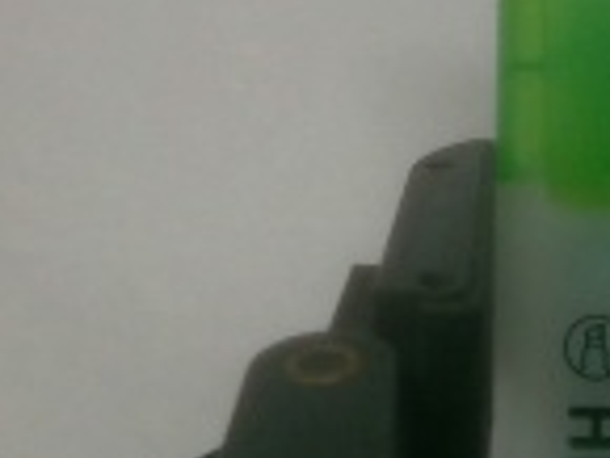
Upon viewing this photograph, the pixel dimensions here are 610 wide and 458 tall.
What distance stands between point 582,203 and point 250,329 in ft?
0.316

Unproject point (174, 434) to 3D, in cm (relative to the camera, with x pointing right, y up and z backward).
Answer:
(-2.1, -3.5, -16.7)

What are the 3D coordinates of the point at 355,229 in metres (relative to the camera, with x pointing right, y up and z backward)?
(0.009, 0.000, -0.162)

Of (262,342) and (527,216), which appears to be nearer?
(527,216)

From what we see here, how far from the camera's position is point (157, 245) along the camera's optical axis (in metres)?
0.174

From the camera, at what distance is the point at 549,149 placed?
78 millimetres

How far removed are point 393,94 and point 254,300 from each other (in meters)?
0.043

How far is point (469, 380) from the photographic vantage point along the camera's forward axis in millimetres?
66

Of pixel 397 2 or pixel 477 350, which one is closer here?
pixel 477 350

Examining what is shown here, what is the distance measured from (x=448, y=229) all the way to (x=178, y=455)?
103 millimetres

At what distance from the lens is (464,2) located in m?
0.161

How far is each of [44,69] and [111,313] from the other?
5.0 cm

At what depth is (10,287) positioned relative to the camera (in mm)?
183

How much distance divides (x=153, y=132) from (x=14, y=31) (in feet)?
0.123

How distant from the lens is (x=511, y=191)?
0.080 m

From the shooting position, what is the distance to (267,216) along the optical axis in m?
0.168

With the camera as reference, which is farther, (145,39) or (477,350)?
(145,39)

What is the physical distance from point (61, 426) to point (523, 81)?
122 mm

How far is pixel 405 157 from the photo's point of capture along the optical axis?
160 mm

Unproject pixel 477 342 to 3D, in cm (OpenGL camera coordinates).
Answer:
(1.2, -0.8, -6.6)

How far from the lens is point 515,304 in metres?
0.080
